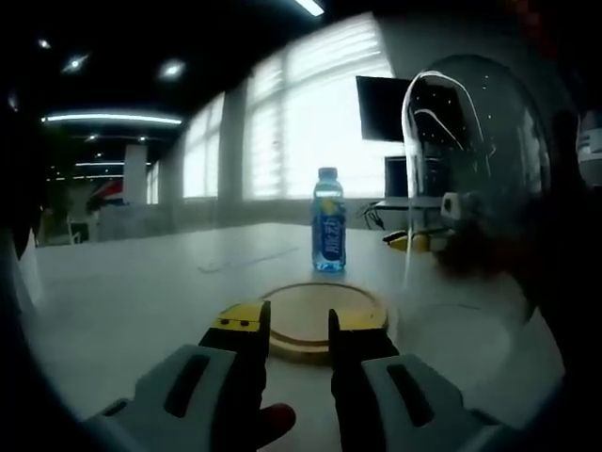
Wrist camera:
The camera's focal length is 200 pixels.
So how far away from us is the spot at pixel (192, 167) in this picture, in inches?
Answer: 131.2
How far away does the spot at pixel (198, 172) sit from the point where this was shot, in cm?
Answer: 314.6
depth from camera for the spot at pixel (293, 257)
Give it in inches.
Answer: 20.7
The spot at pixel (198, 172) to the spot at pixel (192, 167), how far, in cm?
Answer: 36.9
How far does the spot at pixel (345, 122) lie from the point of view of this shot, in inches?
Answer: 58.9
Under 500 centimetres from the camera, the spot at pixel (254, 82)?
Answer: Yep
